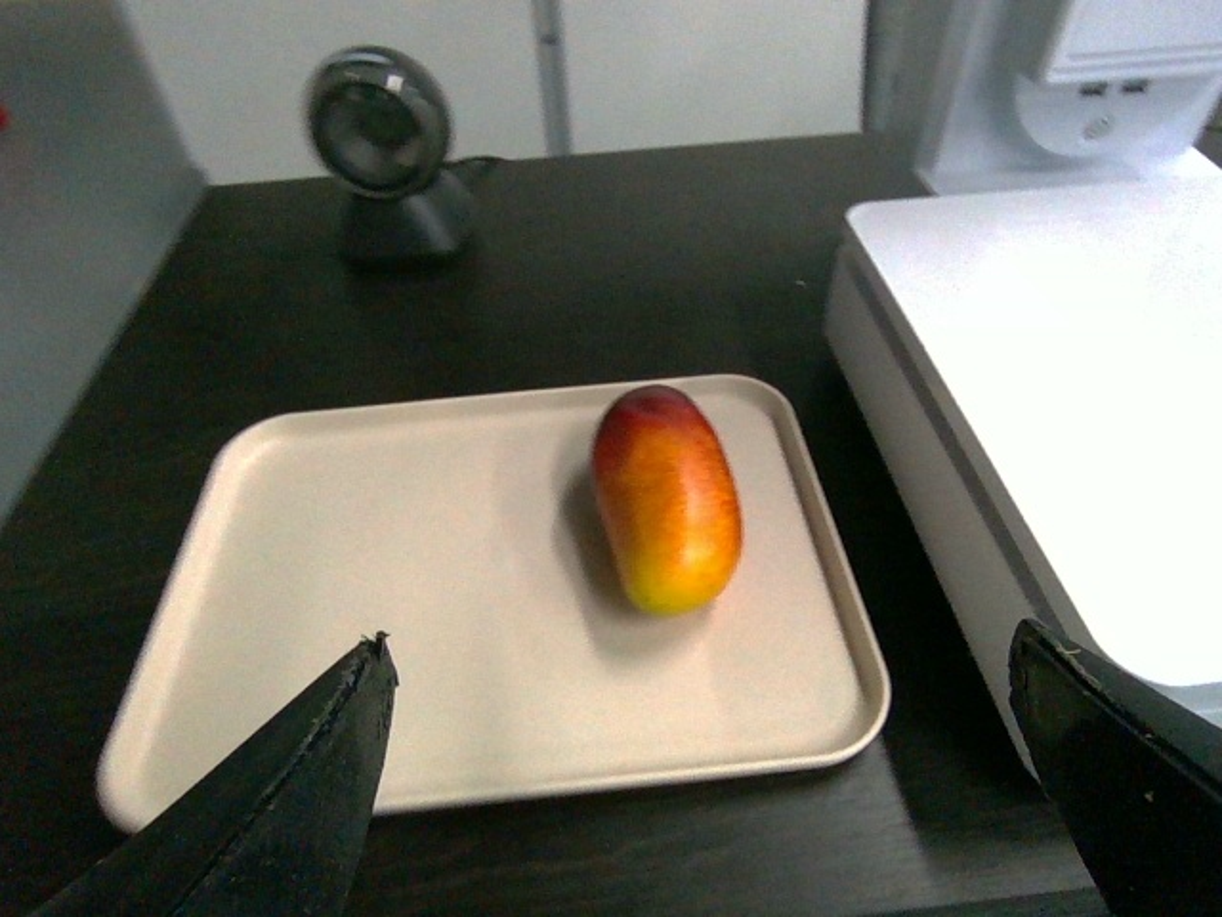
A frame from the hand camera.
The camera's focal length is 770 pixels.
Query: Tell me how wide the mango at (667, 497) is.
Result: Approximately 5.8 cm
Query: How far does the mango at (667, 497) lie from the point of view of this shot?
Result: Approximately 31.1 cm
